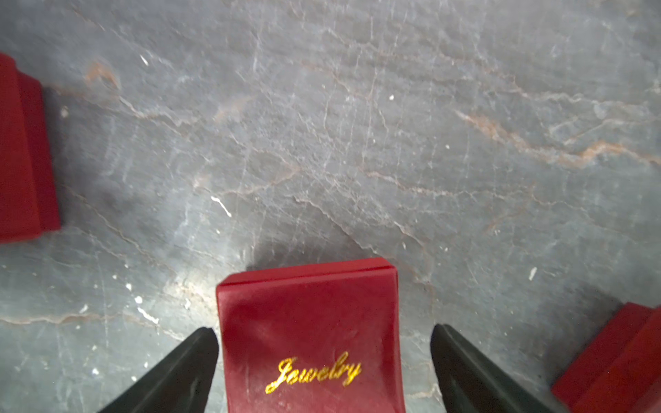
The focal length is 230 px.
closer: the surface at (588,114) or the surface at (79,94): The surface at (79,94).
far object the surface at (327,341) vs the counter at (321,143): The counter at (321,143).
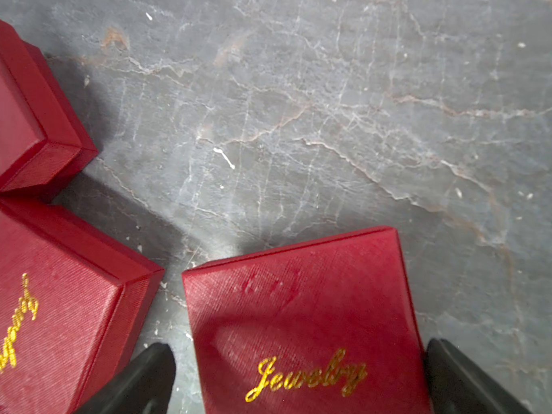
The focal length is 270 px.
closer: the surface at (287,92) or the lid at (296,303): The lid at (296,303).
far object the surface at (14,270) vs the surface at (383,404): The surface at (14,270).
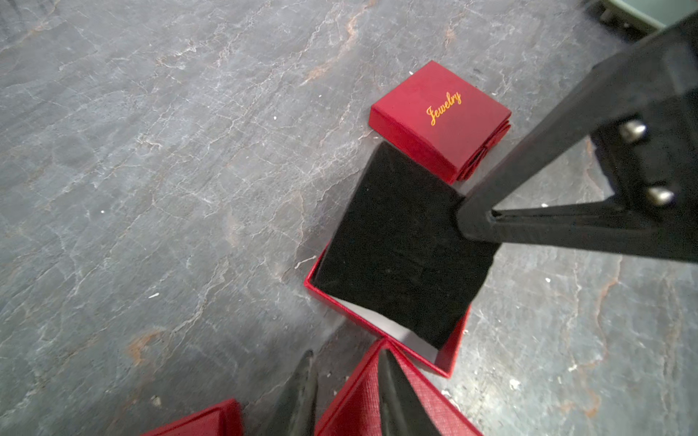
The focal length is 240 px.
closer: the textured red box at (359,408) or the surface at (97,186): The textured red box at (359,408).
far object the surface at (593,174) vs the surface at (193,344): The surface at (593,174).
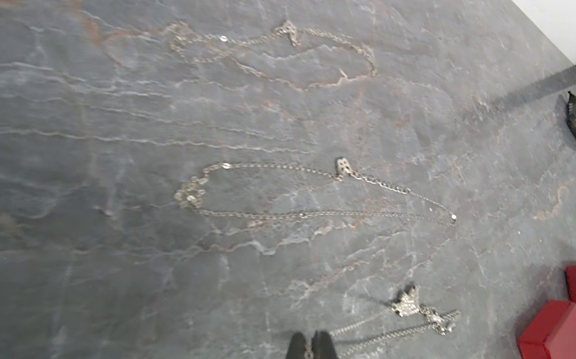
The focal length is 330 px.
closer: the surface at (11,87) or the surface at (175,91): The surface at (11,87).
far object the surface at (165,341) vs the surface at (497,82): The surface at (497,82).
